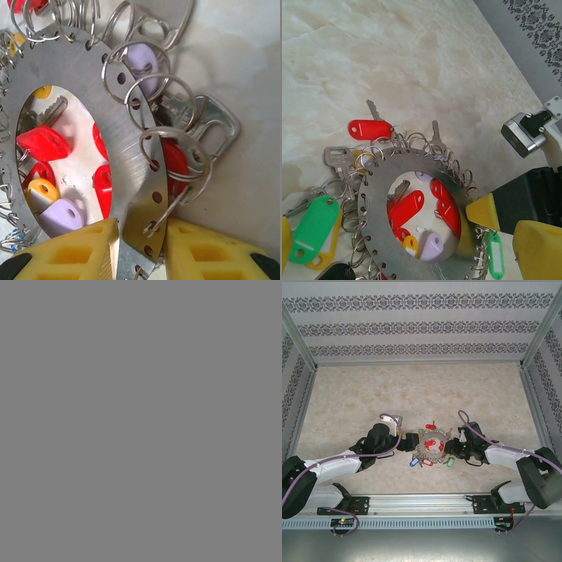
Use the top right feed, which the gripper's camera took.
For alignment with the red-tagged key at (370, 128), is a rightward move of the end effector required? Reply YES or NO.
=> NO
how far sideways is the green-tagged key at (314, 229) from the tool tip
Measure in millimeters.
=> Probably 63 millimetres to the left.
What's the camera's distance to the green-tagged key at (314, 229), in millimeters?
=> Roughly 168 millimetres.
